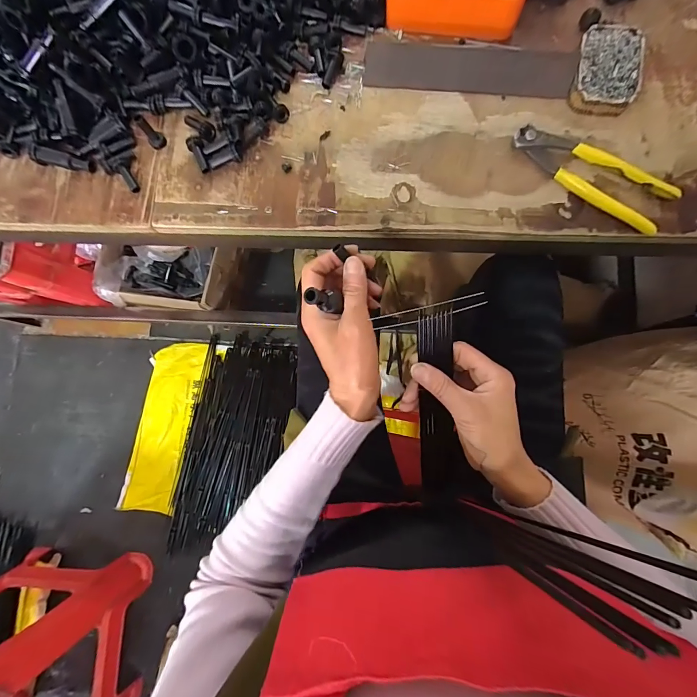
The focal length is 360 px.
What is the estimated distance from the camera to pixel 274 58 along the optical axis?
40.4 cm

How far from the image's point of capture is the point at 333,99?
1.316 ft

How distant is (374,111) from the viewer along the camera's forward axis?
40.0 cm

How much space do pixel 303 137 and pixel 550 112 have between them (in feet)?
0.874

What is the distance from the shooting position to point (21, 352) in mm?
1143

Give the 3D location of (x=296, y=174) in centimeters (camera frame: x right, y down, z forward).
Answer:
(-5.7, -19.1, 39.3)

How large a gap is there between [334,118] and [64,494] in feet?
4.186

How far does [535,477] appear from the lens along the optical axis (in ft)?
0.999

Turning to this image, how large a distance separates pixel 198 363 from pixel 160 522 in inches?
18.55

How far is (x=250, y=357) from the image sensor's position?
3.517 ft

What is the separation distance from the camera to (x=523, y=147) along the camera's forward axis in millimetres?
372

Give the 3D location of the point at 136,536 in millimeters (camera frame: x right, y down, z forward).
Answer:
(-616, 545, 1040)

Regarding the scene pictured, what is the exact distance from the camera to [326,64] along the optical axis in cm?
40.1

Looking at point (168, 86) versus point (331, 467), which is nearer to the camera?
point (331, 467)

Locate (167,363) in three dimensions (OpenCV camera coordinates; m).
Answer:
(-0.565, 0.047, 1.117)

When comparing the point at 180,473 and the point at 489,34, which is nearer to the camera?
the point at 489,34

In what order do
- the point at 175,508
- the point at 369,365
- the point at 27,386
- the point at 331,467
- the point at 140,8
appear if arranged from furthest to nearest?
1. the point at 27,386
2. the point at 175,508
3. the point at 140,8
4. the point at 331,467
5. the point at 369,365

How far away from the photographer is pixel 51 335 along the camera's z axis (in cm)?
115.3

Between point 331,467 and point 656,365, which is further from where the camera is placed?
point 656,365

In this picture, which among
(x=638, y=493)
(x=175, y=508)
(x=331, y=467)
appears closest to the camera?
(x=331, y=467)

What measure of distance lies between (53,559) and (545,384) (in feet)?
4.496

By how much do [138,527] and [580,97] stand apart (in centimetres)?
133.7

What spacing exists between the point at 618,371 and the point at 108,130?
86.9 centimetres
